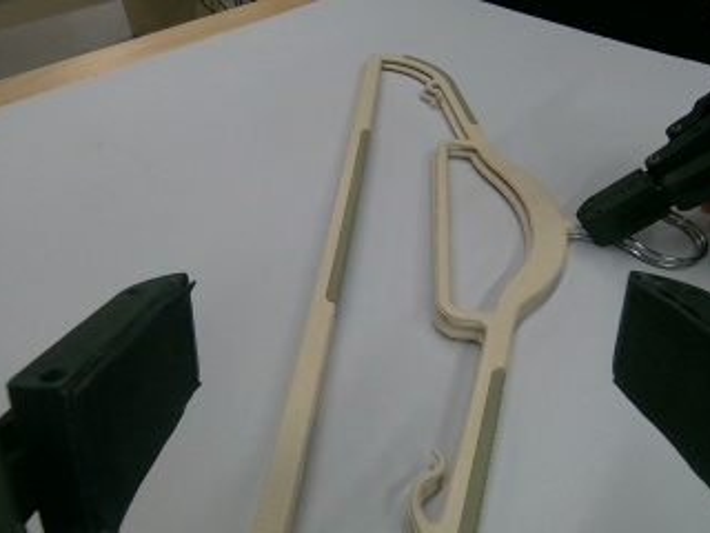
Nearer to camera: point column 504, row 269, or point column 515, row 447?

Point column 515, row 447.

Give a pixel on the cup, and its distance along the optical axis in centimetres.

Not in view.

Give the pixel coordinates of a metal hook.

column 668, row 238

